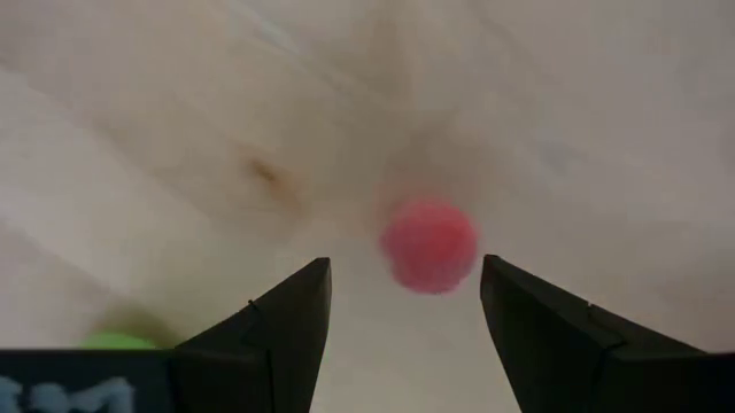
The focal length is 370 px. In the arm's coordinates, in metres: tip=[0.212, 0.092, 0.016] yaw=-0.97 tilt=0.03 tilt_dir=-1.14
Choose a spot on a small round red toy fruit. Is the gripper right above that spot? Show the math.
Small round red toy fruit: pixel (431, 243)
Where the gripper would land: (394, 228)
Error right in the image ≈ 0.014 m
Error up in the image ≈ -0.007 m
Image right, in the arm's axes = (cos(yaw), sin(yaw)) = (cos(-0.97), sin(-0.97)) = (0.565, -0.825)
Image up, in the arm's axes = (-sin(yaw), cos(yaw)) = (0.825, 0.565)
Move = error right × image right + error up × image up = 0.014 × (0.565, -0.825) + (-0.007) × (0.825, 0.565) = (0.002, -0.016) m
New position = tip + move = (0.212, 0.092) + (0.002, -0.016) = (0.214, 0.076) m
Length of the move = √(0.002² + (-0.016)²) = 0.016 m
Lined up (within 0.02 m)? 0.016 < 0.02, so yes
